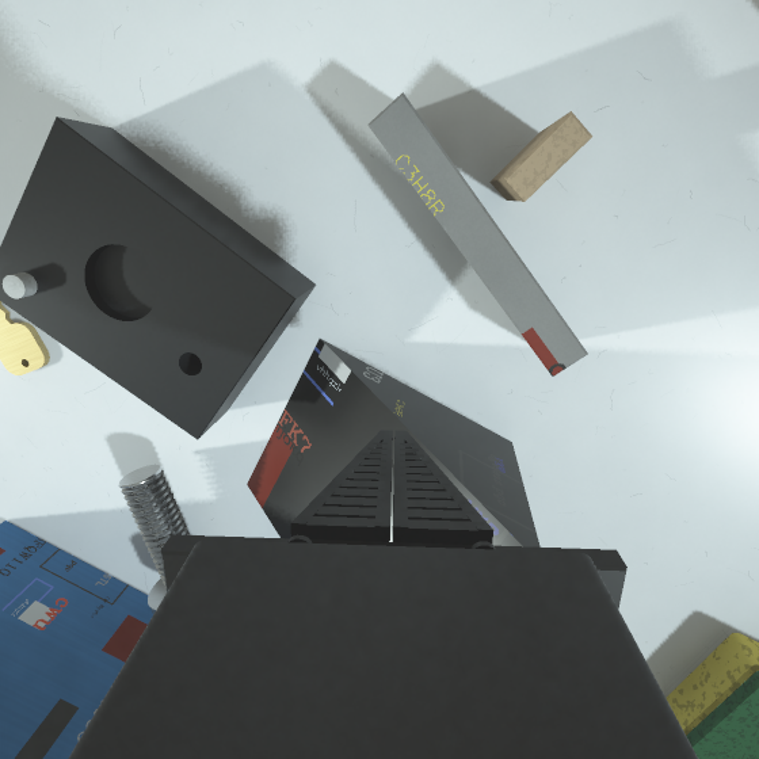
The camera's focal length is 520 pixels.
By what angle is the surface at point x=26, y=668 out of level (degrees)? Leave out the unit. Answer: 90
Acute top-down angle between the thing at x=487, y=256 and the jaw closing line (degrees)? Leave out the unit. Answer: 50
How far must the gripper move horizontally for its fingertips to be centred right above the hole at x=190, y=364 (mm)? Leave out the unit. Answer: 84
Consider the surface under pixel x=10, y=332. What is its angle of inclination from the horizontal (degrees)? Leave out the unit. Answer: 2
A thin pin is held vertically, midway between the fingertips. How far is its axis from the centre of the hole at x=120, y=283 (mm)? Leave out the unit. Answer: 115
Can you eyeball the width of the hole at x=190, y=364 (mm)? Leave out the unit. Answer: 10
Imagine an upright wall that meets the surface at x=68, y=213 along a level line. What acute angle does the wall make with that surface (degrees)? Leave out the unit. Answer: 90
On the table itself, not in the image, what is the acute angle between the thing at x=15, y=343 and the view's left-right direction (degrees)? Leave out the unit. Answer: 69
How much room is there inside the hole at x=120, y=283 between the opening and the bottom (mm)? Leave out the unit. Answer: 6
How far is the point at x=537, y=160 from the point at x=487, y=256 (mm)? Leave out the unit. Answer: 33
